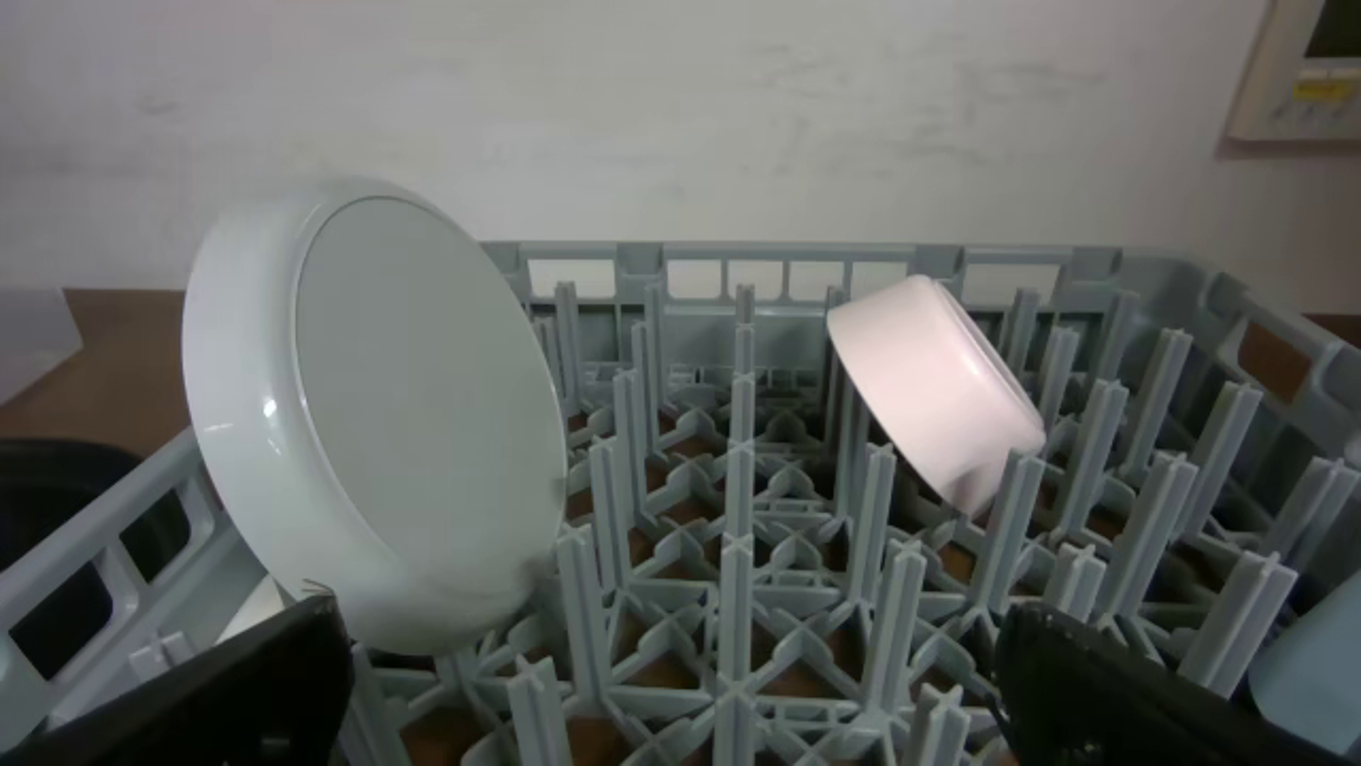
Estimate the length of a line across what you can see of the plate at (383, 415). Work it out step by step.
Actual size ≈ 15.6 cm
Edge pixels: (297, 191), (456, 645)
Apparent size = √((456 - 297)² + (645 - 191)²) = 481 px
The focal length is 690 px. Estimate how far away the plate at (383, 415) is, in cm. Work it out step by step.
Distance = focal length × actual size / apparent size = 690 × 15.6 / 481 = 22.4 cm
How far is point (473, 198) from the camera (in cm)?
60.5
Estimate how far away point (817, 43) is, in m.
0.52
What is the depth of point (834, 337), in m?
0.31
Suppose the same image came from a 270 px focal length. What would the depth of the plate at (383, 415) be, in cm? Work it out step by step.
Distance = focal length × actual size / apparent size = 270 × 15.6 / 481 = 8.8 cm
